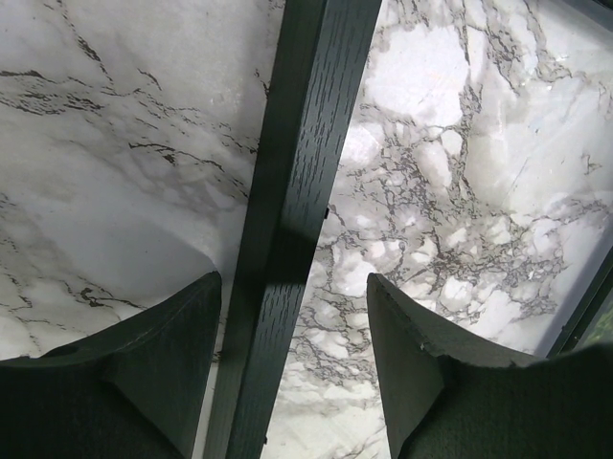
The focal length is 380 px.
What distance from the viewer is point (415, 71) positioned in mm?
152

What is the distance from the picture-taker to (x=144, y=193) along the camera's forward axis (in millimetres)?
124

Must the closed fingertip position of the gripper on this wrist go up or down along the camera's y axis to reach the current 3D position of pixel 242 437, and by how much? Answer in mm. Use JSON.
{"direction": "down", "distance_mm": 72}

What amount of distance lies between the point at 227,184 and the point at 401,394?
0.090m

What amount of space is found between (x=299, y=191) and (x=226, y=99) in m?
0.039

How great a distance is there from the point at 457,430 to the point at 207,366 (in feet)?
0.298

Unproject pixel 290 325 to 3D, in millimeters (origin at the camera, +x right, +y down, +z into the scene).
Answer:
(-8, 36, 148)

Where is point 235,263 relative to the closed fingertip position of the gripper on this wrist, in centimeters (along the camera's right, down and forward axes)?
(-2.4, -0.7, 0.4)

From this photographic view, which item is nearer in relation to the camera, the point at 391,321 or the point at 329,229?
the point at 391,321

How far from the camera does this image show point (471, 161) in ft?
0.636

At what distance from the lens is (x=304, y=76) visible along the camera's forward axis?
4.28 inches

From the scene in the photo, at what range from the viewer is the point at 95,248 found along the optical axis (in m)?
0.124

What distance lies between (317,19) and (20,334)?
13.8 centimetres

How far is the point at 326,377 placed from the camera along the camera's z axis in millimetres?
218

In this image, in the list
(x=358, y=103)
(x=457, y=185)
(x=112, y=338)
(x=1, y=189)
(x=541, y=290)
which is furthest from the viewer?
(x=541, y=290)

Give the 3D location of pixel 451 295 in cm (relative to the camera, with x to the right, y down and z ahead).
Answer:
(9.2, 4.0, 24.3)

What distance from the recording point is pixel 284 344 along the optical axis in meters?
0.151

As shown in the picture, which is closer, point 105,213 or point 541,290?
point 105,213

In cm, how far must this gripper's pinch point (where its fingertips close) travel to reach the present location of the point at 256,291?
1.8

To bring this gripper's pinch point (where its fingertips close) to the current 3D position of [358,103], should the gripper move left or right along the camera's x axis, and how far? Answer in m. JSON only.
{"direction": "right", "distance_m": 0.026}

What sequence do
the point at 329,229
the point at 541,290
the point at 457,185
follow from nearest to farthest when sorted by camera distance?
1. the point at 329,229
2. the point at 457,185
3. the point at 541,290

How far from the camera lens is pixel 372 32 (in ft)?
0.359

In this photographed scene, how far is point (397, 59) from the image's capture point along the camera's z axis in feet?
0.479

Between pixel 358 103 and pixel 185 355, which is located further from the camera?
pixel 358 103

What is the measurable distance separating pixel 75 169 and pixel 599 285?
393 millimetres

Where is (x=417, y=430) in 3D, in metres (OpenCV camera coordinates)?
(0.023, 0.041, 0.078)
